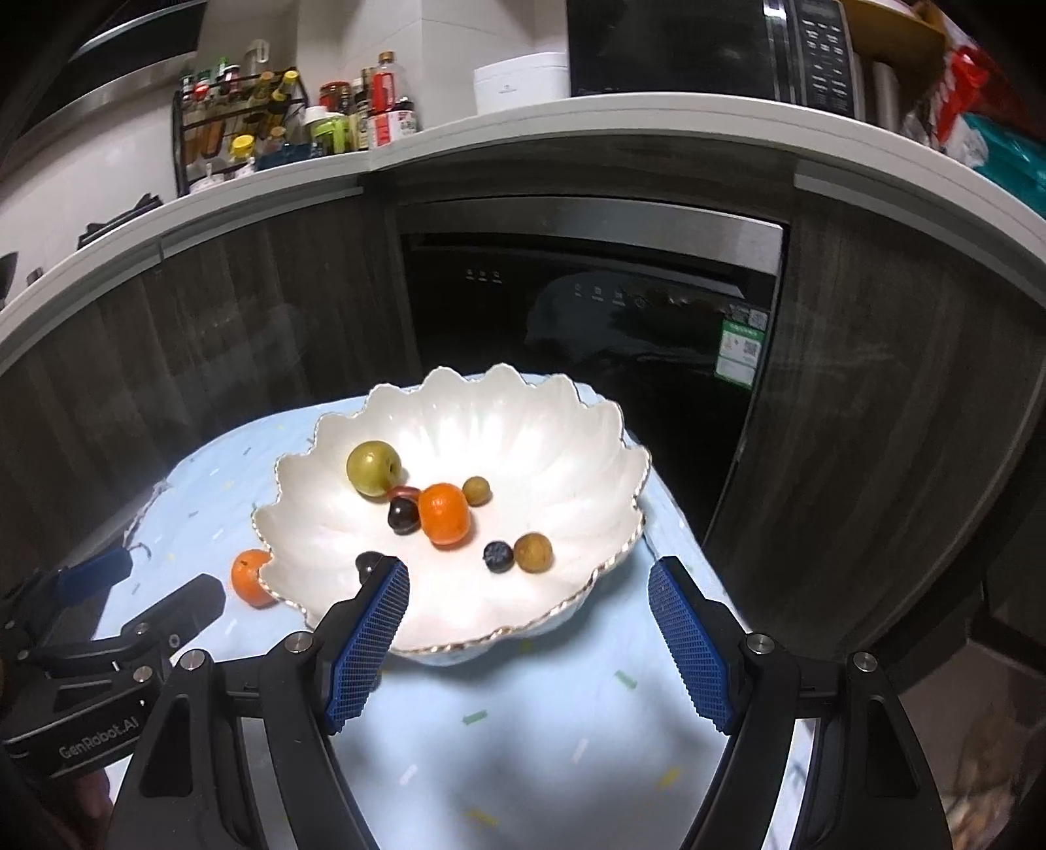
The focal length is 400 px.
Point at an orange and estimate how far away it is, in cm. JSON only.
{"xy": [441, 503], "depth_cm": 27.4}
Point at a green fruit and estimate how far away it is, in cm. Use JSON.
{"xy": [372, 467], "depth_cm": 31.4}
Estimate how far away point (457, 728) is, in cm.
18.8
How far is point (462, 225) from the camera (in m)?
0.51
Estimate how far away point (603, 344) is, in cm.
47.8
